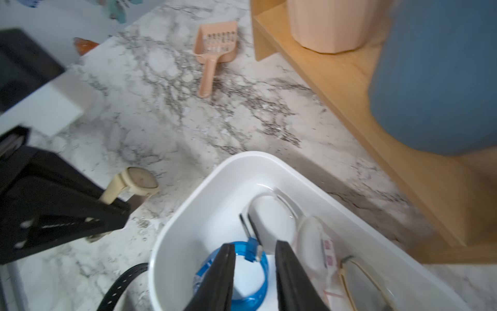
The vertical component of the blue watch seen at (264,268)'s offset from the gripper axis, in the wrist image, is 8.1 centimetres down.
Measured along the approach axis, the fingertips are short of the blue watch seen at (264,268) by 4.3 centimetres.
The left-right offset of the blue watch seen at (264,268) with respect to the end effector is 1.4 centimetres right.
